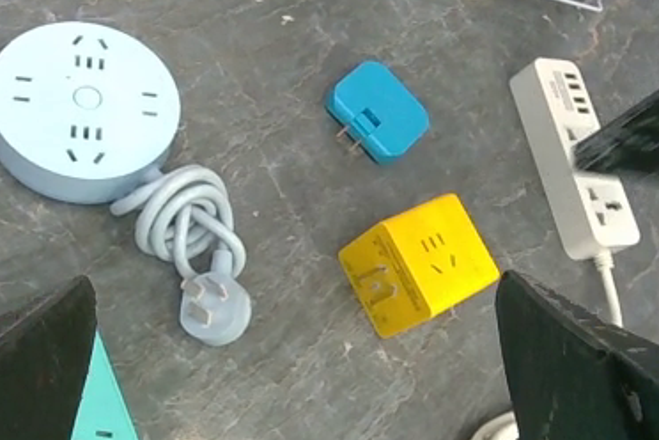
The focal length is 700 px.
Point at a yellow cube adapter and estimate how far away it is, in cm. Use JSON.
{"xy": [422, 258], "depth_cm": 38.7}
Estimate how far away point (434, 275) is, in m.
0.39
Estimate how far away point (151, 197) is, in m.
0.35
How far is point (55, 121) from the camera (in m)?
0.36
